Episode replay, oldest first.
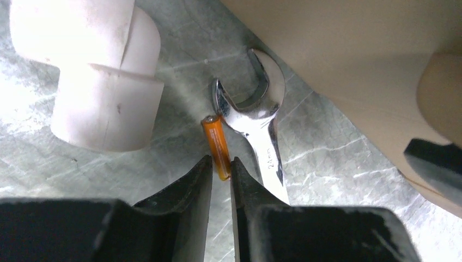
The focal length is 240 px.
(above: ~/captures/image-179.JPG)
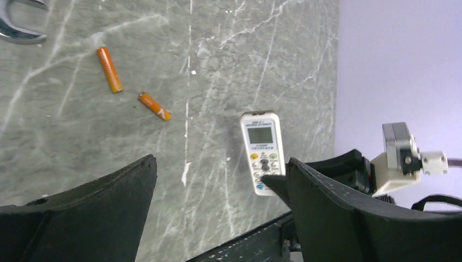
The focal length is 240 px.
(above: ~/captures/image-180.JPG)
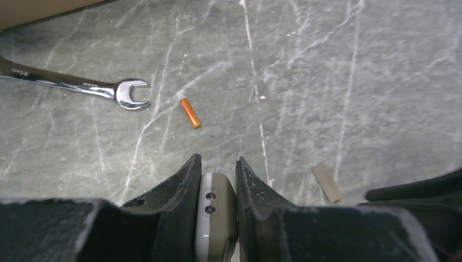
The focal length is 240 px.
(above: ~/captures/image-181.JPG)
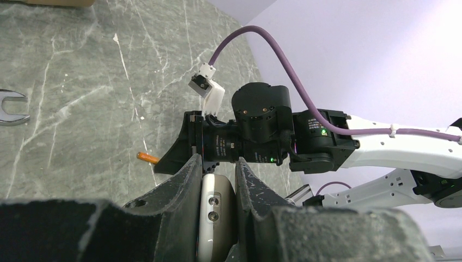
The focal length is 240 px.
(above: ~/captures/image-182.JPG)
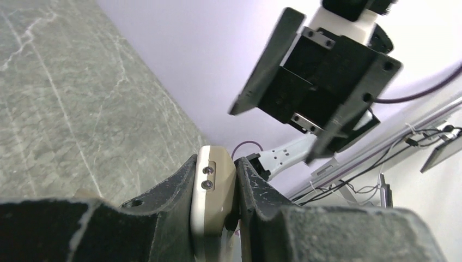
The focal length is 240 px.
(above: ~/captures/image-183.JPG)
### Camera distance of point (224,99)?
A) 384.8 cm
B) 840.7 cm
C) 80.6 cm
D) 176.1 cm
C)

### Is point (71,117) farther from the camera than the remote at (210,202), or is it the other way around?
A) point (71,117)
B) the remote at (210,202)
A)

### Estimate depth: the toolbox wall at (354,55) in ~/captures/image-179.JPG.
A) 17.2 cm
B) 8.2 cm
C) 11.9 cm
B)

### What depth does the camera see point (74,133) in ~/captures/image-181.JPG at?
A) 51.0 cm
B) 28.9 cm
B)

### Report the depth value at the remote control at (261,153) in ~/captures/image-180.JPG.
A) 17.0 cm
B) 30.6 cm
B)

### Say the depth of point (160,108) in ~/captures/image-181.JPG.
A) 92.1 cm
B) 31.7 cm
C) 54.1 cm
B)

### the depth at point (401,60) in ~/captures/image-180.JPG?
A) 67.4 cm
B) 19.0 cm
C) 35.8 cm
A)

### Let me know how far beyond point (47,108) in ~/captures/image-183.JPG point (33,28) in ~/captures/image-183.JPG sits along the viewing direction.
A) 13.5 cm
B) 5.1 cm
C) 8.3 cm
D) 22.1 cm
C)

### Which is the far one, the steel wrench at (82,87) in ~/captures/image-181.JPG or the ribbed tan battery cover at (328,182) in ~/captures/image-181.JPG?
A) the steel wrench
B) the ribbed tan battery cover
B)

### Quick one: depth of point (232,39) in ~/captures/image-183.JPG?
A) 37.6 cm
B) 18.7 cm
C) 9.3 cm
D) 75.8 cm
D)

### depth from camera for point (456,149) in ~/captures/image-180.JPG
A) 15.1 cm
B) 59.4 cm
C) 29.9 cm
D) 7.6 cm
B)

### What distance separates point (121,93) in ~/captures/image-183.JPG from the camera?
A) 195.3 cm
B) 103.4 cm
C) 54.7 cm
C)

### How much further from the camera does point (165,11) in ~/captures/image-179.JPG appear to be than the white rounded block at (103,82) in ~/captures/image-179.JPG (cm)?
3.3 cm

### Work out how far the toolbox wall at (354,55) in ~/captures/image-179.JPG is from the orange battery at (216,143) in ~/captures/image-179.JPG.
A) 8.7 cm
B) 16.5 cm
A)

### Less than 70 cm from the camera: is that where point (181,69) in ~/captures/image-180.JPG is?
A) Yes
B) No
A)

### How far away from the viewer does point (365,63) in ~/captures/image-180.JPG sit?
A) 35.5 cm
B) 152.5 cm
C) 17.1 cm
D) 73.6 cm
D)

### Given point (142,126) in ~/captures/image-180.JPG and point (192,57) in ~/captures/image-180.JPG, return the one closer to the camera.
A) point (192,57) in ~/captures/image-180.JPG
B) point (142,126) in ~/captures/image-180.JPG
B)

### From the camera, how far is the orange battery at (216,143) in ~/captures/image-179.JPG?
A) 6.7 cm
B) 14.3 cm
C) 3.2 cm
B)

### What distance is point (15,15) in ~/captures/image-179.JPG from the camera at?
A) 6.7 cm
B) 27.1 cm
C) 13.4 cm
A)

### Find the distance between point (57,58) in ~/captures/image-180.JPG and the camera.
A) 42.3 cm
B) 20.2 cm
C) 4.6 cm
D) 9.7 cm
B)

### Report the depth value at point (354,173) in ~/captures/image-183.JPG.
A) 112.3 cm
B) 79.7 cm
B)

